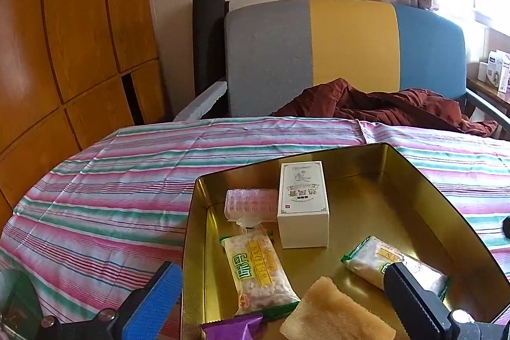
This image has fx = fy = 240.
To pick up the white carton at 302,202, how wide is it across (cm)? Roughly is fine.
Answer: My estimate is 5 centimeters.
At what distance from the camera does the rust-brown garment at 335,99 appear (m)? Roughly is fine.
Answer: That's 0.63 meters.
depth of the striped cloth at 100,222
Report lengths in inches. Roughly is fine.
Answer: 13 inches from the camera.
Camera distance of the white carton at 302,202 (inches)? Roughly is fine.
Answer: I'd say 10 inches.
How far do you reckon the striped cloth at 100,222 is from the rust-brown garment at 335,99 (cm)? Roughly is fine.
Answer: That's roughly 63 centimeters.
